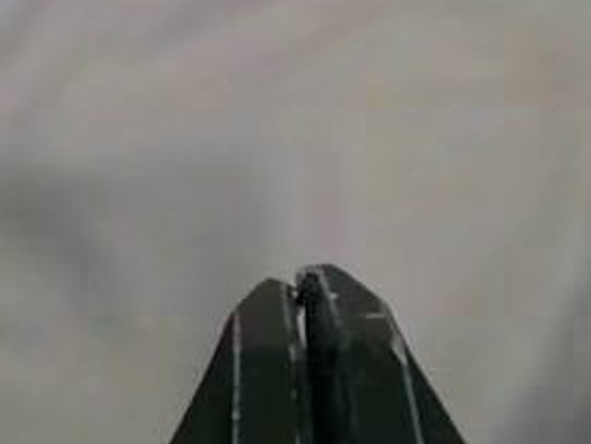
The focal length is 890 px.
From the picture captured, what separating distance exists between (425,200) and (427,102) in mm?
34

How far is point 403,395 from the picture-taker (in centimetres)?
8.1

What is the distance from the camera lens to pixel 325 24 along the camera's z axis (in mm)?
220

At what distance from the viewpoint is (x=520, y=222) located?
0.166 metres

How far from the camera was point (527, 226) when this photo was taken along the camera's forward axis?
16.6cm

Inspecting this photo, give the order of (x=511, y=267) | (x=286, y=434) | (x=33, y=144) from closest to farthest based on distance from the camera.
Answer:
1. (x=286, y=434)
2. (x=511, y=267)
3. (x=33, y=144)

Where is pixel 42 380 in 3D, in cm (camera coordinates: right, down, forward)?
(-4.5, 2.8, 15.7)

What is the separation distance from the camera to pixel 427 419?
8.0 centimetres

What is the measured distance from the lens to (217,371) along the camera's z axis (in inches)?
3.37

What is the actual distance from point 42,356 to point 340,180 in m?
0.064

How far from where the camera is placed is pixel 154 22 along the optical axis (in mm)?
218

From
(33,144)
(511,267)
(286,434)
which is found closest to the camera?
(286,434)

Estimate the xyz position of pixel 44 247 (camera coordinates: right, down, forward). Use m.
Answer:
(-0.050, 0.005, 0.174)

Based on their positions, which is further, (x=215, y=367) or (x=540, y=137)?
(x=540, y=137)

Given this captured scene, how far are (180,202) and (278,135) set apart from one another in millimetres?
25

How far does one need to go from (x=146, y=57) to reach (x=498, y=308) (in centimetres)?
10.4

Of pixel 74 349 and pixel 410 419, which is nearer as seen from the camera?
pixel 410 419

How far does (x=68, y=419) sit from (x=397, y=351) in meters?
0.085

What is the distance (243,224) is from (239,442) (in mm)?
94

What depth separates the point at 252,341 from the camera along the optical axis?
0.286 ft

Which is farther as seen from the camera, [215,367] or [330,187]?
[330,187]

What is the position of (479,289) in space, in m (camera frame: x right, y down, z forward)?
(0.031, 0.011, 0.155)

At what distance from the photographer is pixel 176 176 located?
0.581 feet
